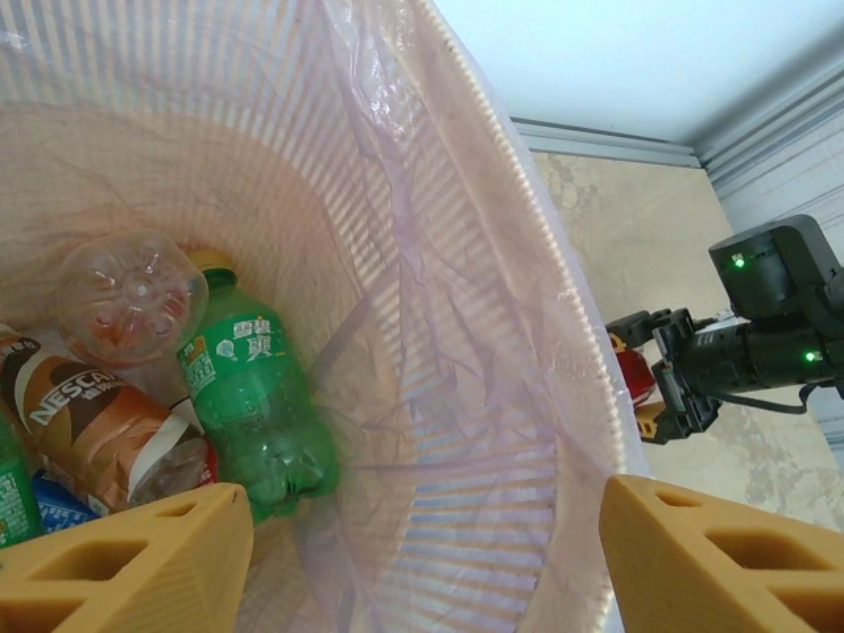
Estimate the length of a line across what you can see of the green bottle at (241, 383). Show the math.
Physical span: about 5.8 cm
Edges: (193, 404), (297, 359)
Span in pixels = sqrt((297 - 193)^2 + (404 - 359)^2) = 113 px
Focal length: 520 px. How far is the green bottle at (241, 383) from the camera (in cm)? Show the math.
Distance = focal length * physical span / span in pixels = 520 * 5.8 / 113 = 26.7 cm
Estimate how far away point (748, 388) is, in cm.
40.6
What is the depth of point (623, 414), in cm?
13.2
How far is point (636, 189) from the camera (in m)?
0.721
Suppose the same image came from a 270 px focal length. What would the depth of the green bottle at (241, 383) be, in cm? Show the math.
Distance = focal length * physical span / span in pixels = 270 * 5.8 / 113 = 13.9 cm
